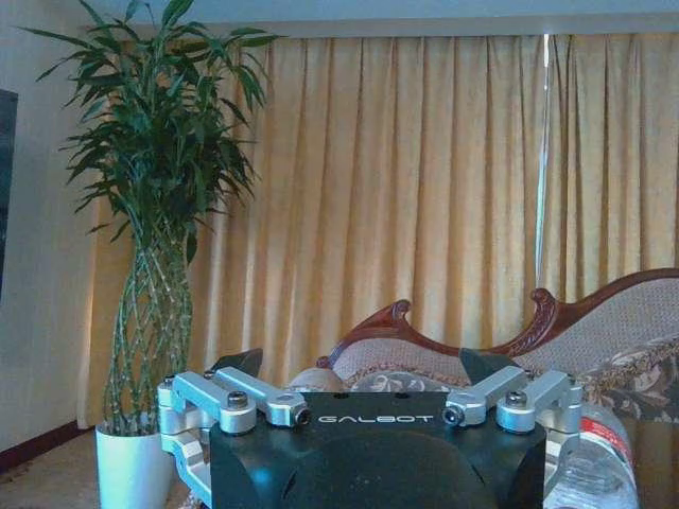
* **lens-to-point <655, 187> distance:** 2.13m
* **point-to-point distance point <556, 265>–point <630, 136>:** 0.79m
* **range to point <556, 265>:** 2.12m
* **depth at point <261, 341>:** 2.26m
* **point <630, 136> z distance from camera:** 2.15m
